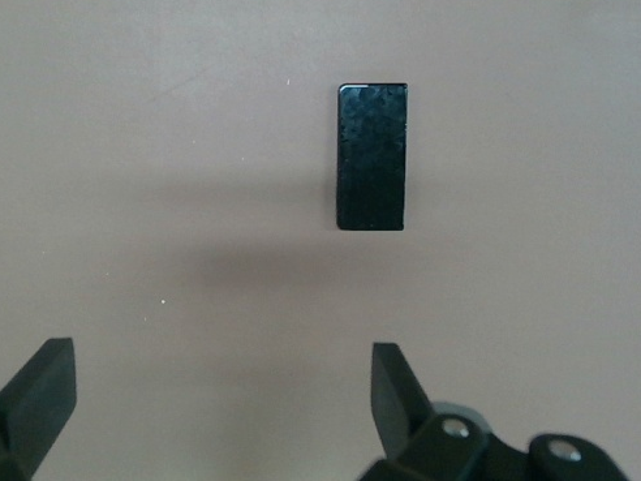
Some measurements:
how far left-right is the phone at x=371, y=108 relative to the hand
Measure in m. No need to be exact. Right: 0.13 metres.
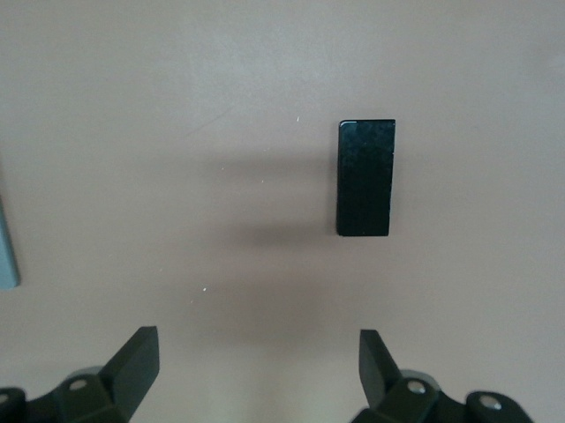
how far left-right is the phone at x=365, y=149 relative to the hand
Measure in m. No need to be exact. Right: 0.12 metres.
